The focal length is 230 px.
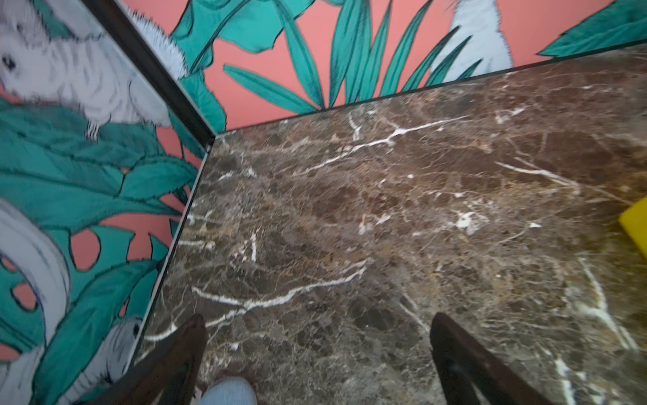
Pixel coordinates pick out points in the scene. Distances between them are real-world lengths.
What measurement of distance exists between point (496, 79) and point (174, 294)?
58.2 centimetres

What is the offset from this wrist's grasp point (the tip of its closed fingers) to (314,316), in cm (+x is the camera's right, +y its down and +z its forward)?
(-0.5, 7.0, 15.2)

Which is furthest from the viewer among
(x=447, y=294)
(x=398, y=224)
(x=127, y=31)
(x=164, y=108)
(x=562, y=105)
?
(x=164, y=108)

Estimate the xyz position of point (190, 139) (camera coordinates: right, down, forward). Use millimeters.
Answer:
(-264, -111, 465)

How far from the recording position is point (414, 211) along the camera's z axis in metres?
0.284

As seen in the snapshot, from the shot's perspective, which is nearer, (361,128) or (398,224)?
(398,224)

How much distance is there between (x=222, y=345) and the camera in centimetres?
25.4

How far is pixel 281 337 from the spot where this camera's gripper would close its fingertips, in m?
0.179

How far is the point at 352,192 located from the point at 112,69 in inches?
15.80

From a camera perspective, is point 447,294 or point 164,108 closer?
point 447,294

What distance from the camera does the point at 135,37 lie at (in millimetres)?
361

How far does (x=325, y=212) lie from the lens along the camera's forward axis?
1.032 feet

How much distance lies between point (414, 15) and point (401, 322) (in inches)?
16.22

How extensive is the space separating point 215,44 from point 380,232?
15.47 inches

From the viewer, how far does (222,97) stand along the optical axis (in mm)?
444

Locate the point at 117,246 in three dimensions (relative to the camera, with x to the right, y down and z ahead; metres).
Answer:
(-0.280, 0.063, 0.314)

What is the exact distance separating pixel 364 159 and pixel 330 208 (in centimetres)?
9.4

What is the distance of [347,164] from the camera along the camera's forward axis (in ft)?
1.152

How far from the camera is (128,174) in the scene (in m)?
0.343

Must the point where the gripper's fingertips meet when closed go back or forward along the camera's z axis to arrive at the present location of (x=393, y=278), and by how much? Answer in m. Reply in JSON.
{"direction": "forward", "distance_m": 0.154}

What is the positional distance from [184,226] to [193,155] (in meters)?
0.167

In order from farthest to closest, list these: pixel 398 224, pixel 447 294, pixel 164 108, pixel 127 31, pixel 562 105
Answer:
pixel 164 108, pixel 127 31, pixel 562 105, pixel 398 224, pixel 447 294

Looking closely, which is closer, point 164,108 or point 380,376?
point 380,376

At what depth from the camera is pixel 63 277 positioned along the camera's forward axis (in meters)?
0.255

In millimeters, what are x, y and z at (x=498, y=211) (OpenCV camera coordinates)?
(206, 14, 260)

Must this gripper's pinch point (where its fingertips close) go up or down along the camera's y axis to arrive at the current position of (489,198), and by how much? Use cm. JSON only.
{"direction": "up", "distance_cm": 5.0}

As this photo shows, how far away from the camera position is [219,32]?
37.3 cm
